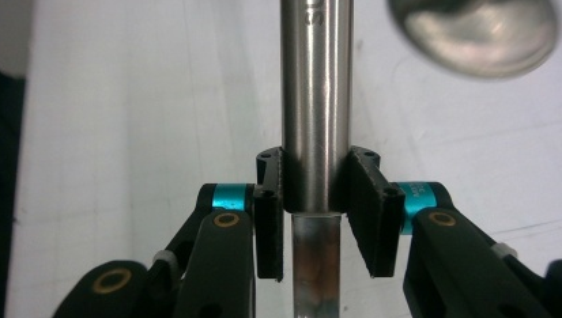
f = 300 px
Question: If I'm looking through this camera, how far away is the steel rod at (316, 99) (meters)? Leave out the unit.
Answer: 0.09

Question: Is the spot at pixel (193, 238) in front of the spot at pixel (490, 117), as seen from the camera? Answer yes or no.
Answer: yes

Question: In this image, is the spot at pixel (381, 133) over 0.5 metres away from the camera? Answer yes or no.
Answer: no

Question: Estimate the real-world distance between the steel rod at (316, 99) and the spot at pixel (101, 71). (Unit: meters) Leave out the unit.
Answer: 0.21

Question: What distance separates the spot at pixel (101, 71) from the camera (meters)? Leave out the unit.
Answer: 0.23

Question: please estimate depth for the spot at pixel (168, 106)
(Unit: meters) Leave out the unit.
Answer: 0.22

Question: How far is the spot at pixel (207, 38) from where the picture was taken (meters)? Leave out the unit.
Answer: 0.24

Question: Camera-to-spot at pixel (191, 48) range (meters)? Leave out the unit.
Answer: 0.24

